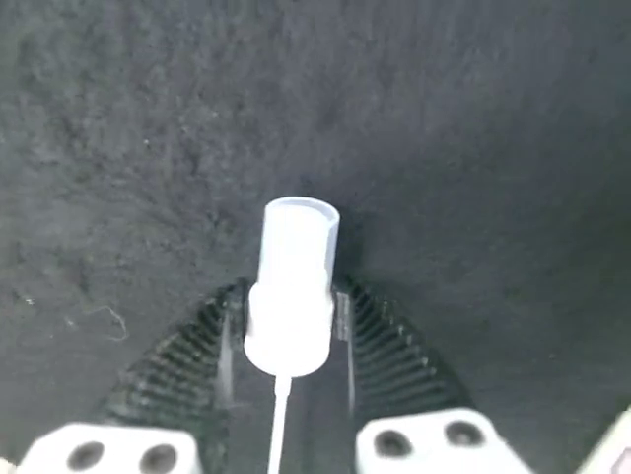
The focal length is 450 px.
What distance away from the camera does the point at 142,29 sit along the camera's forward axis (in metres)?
0.096

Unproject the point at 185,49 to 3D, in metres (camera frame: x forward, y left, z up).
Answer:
(0.098, 0.027, 0.040)

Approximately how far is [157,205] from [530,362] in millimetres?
115

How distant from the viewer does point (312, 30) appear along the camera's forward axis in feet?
0.310

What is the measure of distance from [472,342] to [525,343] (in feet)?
0.048

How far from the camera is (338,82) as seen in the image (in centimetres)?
9.9

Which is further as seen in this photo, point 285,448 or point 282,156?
point 285,448

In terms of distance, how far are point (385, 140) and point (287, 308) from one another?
0.154 feet

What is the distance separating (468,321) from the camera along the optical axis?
12.7 centimetres

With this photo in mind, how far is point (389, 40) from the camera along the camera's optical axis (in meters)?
0.095

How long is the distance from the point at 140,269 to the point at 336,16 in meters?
0.083

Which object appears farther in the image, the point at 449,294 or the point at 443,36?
the point at 449,294

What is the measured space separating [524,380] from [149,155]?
125 mm

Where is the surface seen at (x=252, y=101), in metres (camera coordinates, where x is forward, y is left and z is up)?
(0.102, 0.013, 0.030)

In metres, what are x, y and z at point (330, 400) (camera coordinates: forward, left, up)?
(0.146, -0.007, -0.055)

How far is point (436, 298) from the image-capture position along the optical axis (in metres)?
0.124

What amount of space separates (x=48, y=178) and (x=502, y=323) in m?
0.128

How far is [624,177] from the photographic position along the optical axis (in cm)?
10.5

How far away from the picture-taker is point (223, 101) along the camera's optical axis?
0.103 metres

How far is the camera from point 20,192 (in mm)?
117
